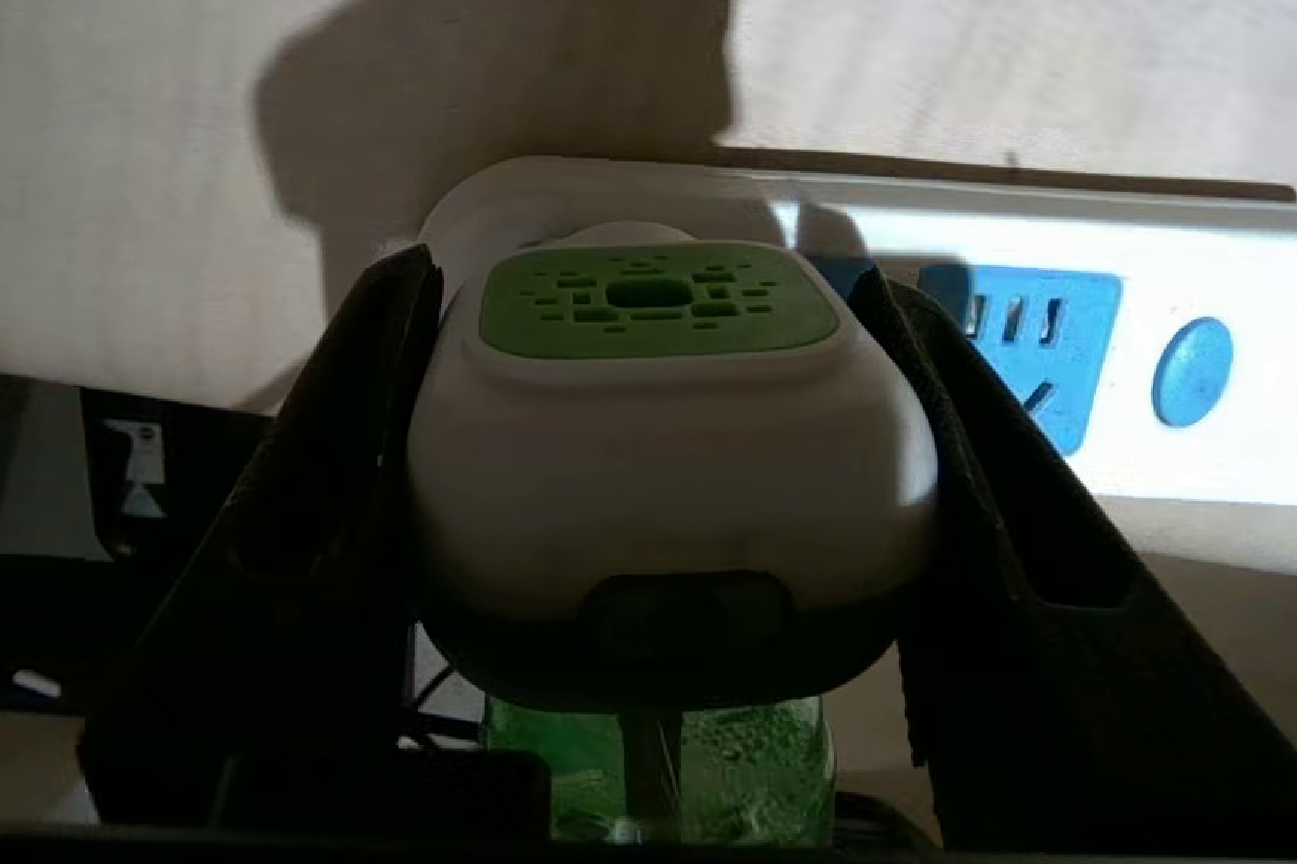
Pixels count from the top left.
Q1. Does a leftward nudge carry the round blue button seen at <1193, 367> away from the centre or toward the centre of the image?
A1. Toward the centre.

Q2. To put the round blue button seen at <1193, 367> dead centre, is aiming the camera a bit more to the right the correct fix?
A2. Yes.

